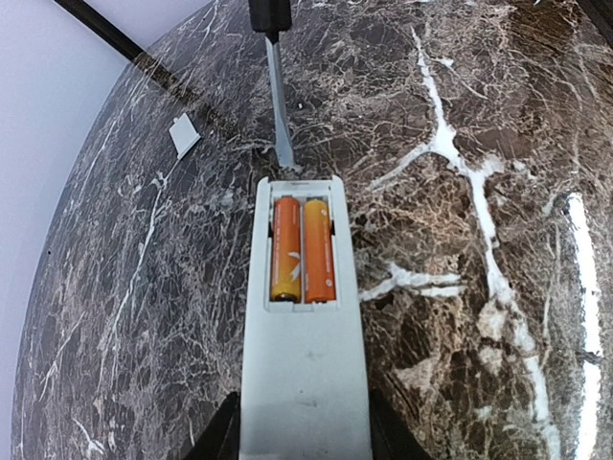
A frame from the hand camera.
Is the camera closer to point (132, 405) than to point (42, 414)? -> yes
Depth reading at point (490, 210)? -> 118 mm
Could you estimate how far point (370, 448) is from the camera? -> 70 mm
Which would the camera see as farther away: point (536, 384) or point (325, 82)? -> point (325, 82)
Say the depth of point (289, 209). -> 124 mm
How far off is point (490, 210) from point (42, 414)? -> 467 mm
